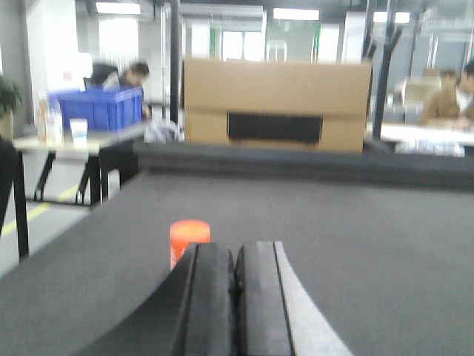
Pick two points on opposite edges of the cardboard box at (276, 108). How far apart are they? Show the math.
Physical size ≈ 20.9 cm
Opposite edges: (275, 146), (278, 63)
Size in pixels = √((278 − 275)² + (146 − 63)²) = 83 px
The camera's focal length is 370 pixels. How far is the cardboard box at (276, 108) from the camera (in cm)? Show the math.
Distance from the camera = focal length × physical size / size in pixels = 370 × 20.9 / 83 = 93.2 cm
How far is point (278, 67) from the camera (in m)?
0.911
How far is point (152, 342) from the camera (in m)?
0.068
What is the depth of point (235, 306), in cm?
8.4
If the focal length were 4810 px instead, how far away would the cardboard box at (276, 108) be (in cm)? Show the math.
Distance from the camera = focal length × physical size / size in pixels = 4810 × 20.9 / 83 = 1211.2 cm
